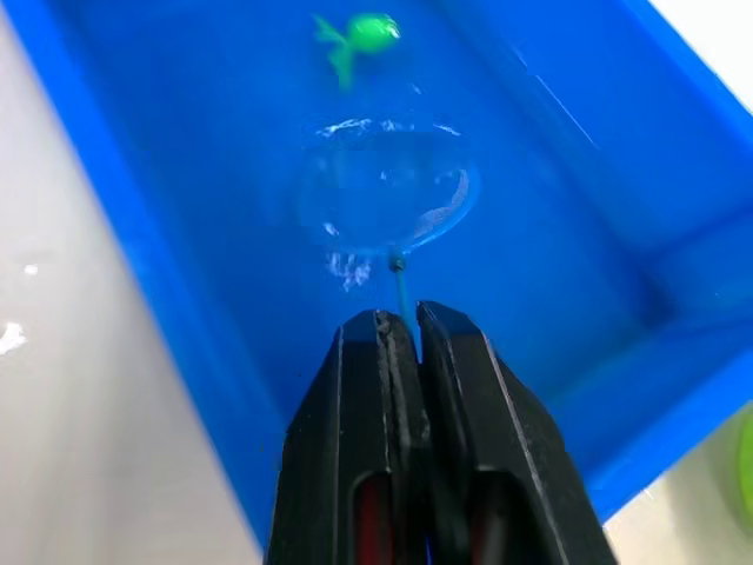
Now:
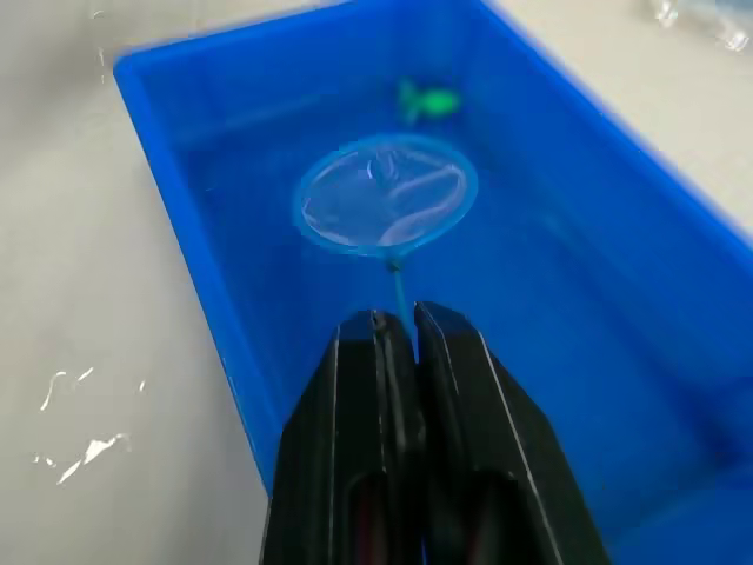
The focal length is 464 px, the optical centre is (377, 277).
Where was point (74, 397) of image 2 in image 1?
out of view
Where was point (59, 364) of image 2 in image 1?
out of view
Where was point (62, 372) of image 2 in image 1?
out of view
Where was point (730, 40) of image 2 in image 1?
out of view
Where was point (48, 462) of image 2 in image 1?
out of view
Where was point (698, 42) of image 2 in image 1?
out of view
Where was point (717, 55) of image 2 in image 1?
out of view
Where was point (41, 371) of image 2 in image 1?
out of view
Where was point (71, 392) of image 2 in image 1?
out of view
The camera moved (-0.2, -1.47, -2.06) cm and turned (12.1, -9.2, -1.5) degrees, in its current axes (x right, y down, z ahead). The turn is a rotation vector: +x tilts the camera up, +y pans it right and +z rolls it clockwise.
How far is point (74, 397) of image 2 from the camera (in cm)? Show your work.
Match in image 1: out of view, so can't triangulate
Estimated depth ≈ 22.3 cm
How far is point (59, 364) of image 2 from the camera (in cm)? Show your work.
Match in image 1: out of view, so can't triangulate
Estimated depth ≈ 23.1 cm
